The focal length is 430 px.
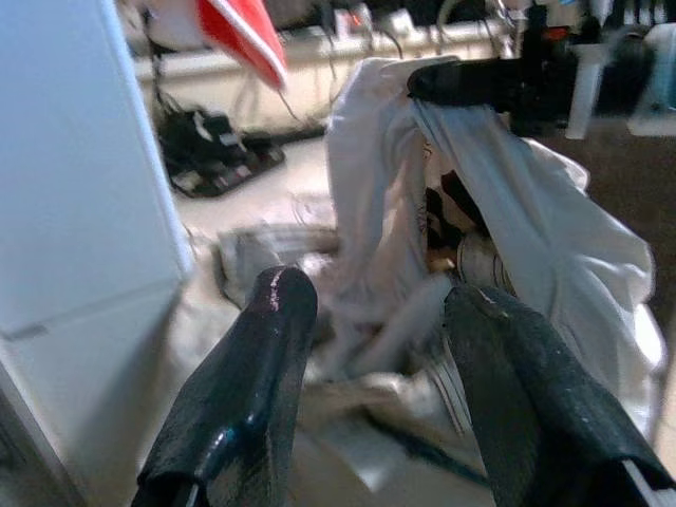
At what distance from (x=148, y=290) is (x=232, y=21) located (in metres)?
0.263

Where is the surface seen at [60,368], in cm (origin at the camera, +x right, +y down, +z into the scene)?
(-21.6, 8.8, 32.8)

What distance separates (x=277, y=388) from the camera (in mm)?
65

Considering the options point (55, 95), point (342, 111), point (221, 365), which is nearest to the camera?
point (221, 365)

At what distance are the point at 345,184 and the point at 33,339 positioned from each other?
263 mm

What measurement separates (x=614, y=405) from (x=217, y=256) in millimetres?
339

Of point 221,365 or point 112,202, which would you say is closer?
point 221,365

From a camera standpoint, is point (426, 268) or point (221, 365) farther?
point (426, 268)

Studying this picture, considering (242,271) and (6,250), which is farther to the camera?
(242,271)

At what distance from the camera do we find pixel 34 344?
1.024 feet

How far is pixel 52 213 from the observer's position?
11.49 inches

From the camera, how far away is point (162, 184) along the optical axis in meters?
0.328

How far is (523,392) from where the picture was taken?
65mm

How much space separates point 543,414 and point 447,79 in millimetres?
274

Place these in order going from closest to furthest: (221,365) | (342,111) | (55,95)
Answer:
1. (221,365)
2. (55,95)
3. (342,111)

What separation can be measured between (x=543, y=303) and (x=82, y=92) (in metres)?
0.337

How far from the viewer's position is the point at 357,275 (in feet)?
1.220

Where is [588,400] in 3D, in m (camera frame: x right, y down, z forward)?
(0.035, 0.021, 0.061)

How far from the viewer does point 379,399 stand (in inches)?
11.78

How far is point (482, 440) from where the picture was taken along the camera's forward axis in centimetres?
8.2

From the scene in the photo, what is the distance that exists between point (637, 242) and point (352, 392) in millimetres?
219

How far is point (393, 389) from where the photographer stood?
0.956 ft

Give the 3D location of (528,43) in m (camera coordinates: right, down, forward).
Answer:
(0.115, -0.129, 0.262)
